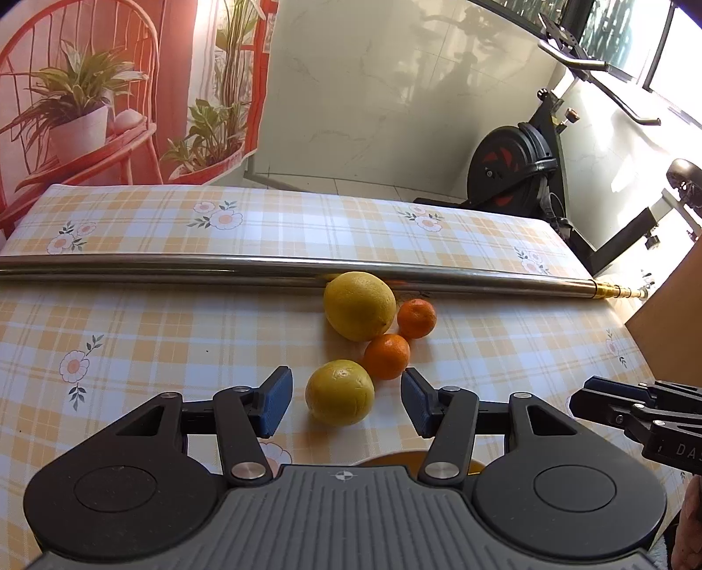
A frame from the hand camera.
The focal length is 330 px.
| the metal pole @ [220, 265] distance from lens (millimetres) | 274 |
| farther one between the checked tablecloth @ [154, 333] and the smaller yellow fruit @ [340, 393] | checked tablecloth |
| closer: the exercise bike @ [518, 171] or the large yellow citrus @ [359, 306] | large yellow citrus |
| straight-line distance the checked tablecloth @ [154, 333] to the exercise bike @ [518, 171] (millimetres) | 1226 |
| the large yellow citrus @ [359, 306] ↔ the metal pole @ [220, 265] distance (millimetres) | 127 |
